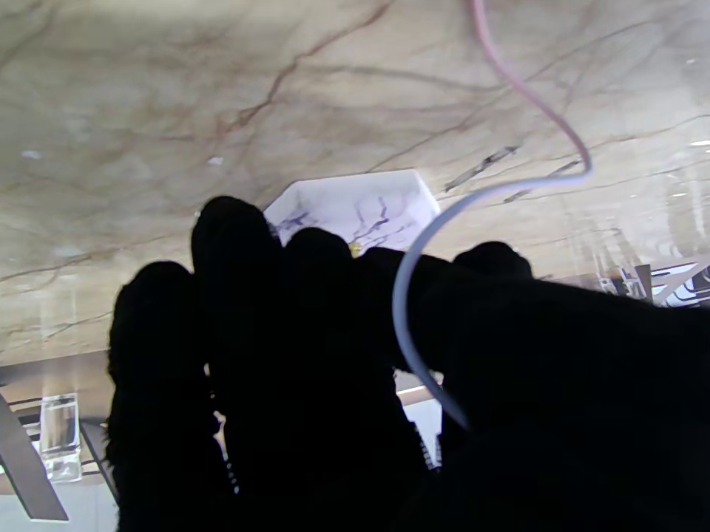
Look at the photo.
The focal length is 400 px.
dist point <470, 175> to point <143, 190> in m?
Roughly 0.138 m.
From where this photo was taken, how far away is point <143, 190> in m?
Roughly 0.148 m.
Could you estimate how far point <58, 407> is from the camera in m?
Roughly 0.433 m.
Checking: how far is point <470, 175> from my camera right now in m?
Roughly 0.189 m.
